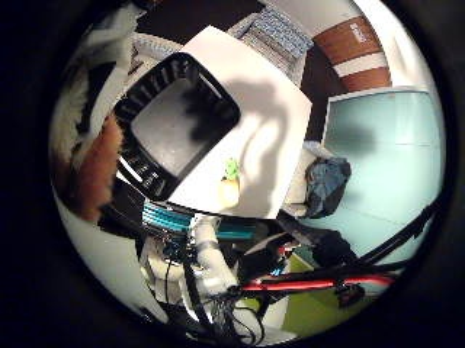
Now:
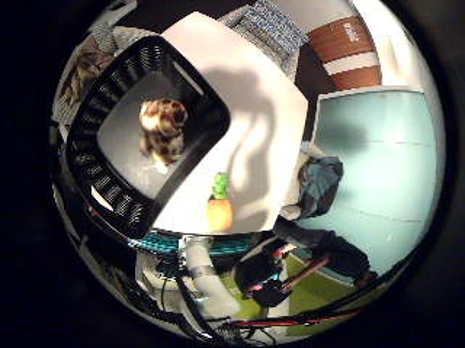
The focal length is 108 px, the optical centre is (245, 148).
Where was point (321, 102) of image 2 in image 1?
[332, 103]
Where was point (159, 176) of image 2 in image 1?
[182, 158]
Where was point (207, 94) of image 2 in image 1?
[224, 98]
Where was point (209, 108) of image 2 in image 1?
[225, 107]
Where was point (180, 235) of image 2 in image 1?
[193, 213]
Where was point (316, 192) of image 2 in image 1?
[322, 191]
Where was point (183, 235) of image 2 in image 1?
[195, 213]
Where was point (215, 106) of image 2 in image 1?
[230, 106]
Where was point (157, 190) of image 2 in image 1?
[180, 169]
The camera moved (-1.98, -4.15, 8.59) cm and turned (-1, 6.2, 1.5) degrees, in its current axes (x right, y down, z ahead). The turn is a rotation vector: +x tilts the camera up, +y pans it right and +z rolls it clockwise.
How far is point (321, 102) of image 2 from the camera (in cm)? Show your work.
Same point in image 1: (332, 103)
Lens distortion: too large to triangulate
Depth by eye ≈ 223.6 cm
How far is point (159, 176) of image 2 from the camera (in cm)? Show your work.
Same point in image 1: (182, 158)
Lens distortion: too large to triangulate
Depth by eye ≈ 24.4 cm
